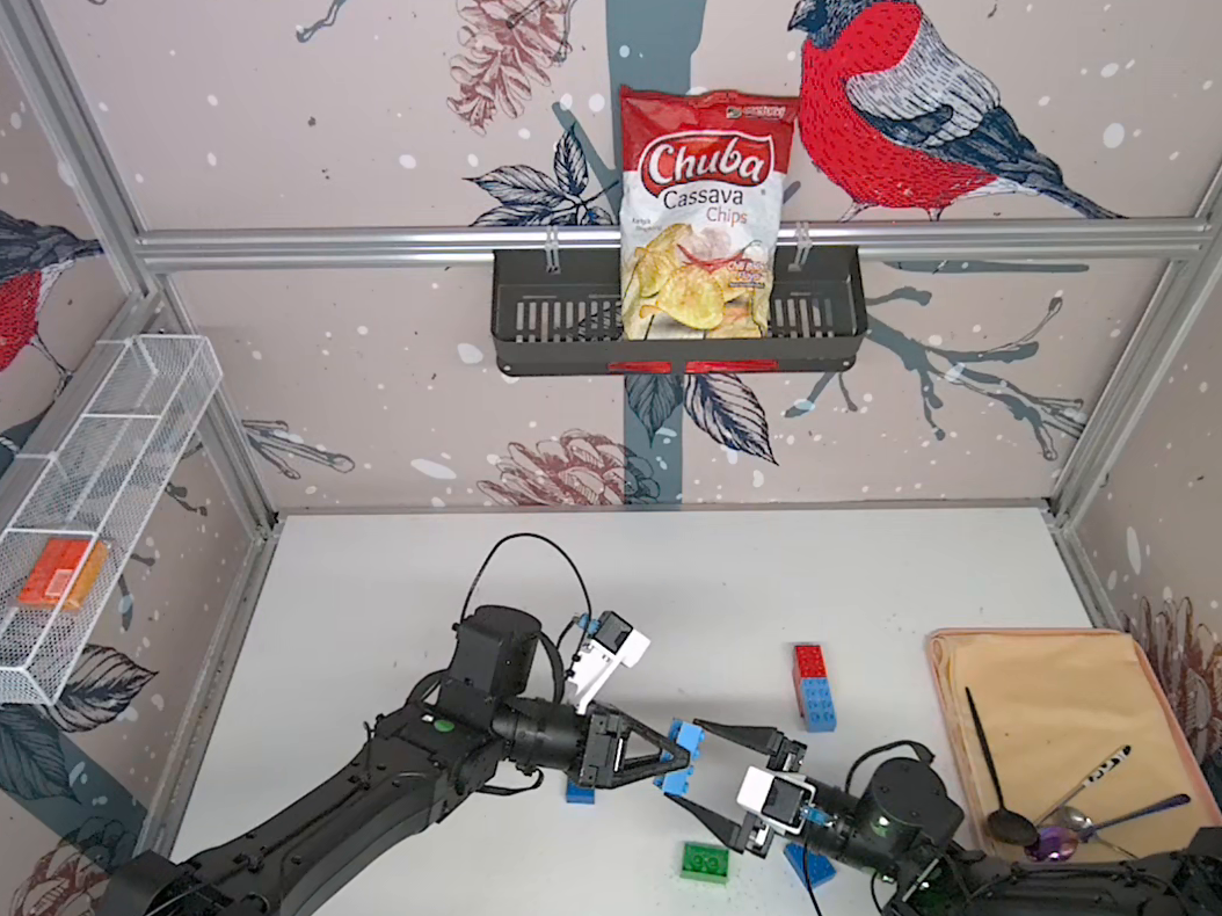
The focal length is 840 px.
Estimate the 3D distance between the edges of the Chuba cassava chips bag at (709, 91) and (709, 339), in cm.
24.6
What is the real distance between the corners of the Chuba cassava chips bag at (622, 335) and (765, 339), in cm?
15.4
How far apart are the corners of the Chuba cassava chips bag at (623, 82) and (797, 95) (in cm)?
17.7
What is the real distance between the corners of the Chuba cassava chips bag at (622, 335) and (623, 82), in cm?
24.8
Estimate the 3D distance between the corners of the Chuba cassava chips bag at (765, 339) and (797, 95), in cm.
24.0
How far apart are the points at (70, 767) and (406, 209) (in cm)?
68.4
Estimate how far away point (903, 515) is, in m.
1.251
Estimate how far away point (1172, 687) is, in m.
1.051
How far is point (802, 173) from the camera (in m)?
0.927
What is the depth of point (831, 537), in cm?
121.0
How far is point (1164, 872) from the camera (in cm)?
50.4
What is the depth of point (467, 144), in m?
0.892
